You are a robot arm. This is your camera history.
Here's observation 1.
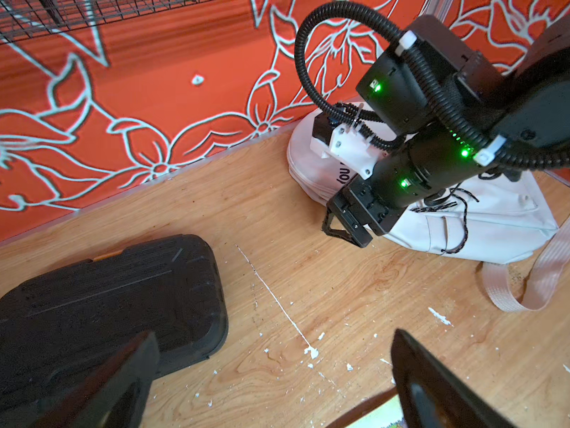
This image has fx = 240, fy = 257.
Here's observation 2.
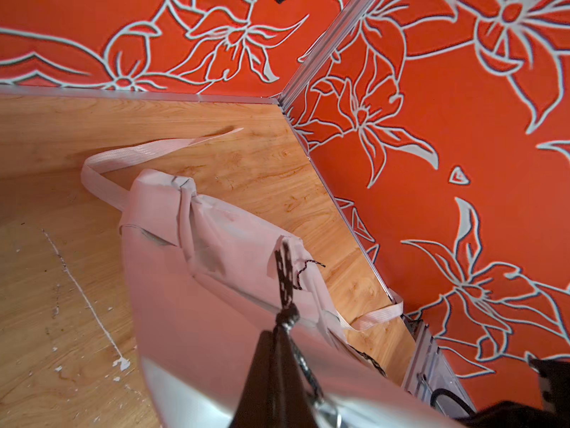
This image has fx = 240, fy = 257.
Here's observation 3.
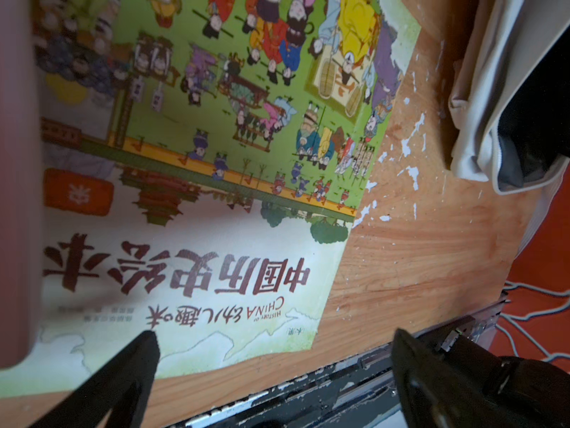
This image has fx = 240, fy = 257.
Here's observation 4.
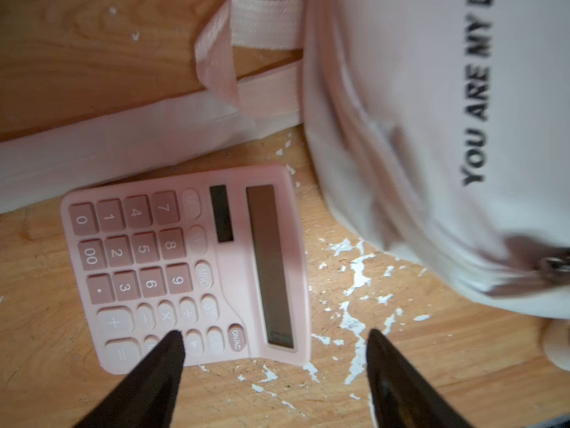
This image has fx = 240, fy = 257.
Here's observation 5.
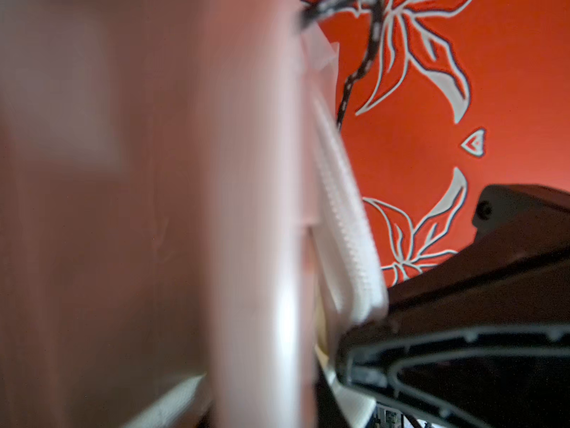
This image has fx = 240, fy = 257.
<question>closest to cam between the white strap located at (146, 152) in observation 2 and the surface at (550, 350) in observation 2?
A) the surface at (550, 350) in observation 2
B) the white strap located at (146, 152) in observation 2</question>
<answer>B) the white strap located at (146, 152) in observation 2</answer>
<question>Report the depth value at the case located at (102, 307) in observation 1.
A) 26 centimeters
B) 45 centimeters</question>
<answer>A) 26 centimeters</answer>
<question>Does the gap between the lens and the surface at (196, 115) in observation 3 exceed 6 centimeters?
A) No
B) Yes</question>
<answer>B) Yes</answer>
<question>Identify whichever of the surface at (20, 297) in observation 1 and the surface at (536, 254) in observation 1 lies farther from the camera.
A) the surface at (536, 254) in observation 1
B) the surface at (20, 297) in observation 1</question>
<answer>A) the surface at (536, 254) in observation 1</answer>
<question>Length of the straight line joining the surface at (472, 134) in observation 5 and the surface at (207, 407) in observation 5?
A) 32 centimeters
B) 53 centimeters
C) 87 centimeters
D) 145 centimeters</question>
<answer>B) 53 centimeters</answer>
